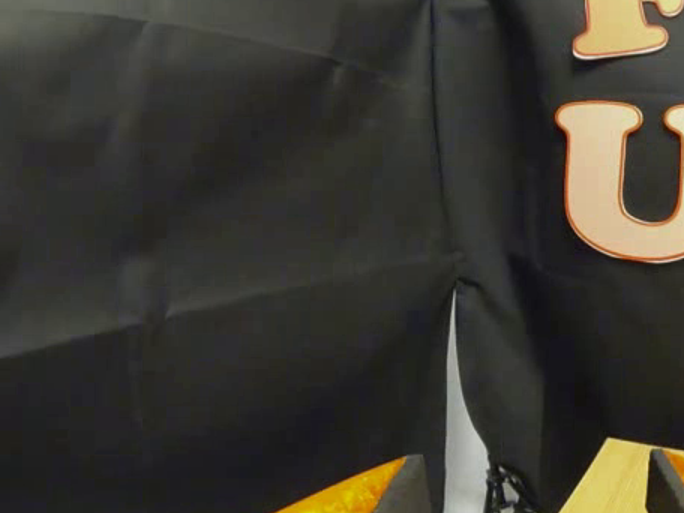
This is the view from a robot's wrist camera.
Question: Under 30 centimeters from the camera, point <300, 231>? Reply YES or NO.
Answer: NO

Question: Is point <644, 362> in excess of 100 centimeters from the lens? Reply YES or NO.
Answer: NO

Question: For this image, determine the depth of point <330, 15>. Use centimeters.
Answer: About 74.4 centimeters

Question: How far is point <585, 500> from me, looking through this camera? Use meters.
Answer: About 0.568 meters

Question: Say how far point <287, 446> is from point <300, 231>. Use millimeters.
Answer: About 369 millimeters

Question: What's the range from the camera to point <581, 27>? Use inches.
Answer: About 28.9 inches

